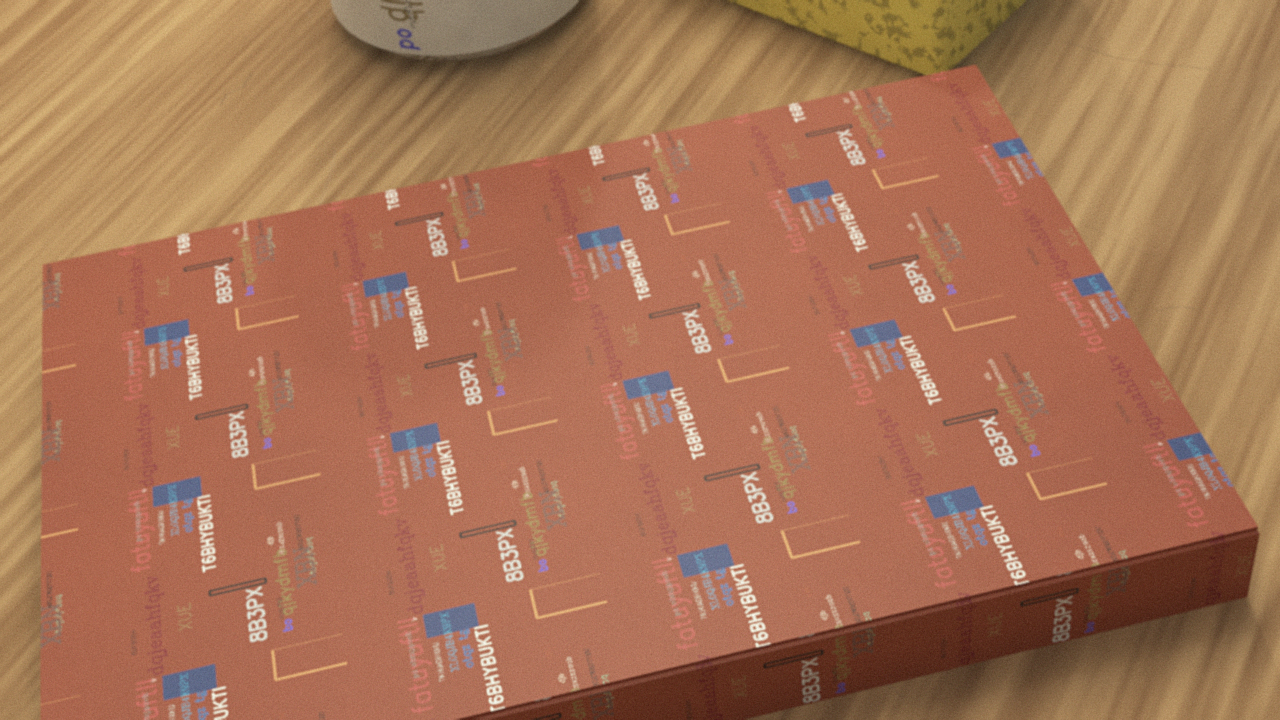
how far away is the spot at pixel (x=362, y=678) from the camera in this shot
Measure in centimeters. No need to be exact. Just the number. Answer: 37
what is distance of the spot at pixel (x=861, y=339) to the camera
Measure in centimeters. No need to be exact. Just the number. Answer: 43
Where along the depth axis is the spot at pixel (x=337, y=675), counting from the camera? Measure in centimeters. No need to be exact. Just the number. Answer: 37
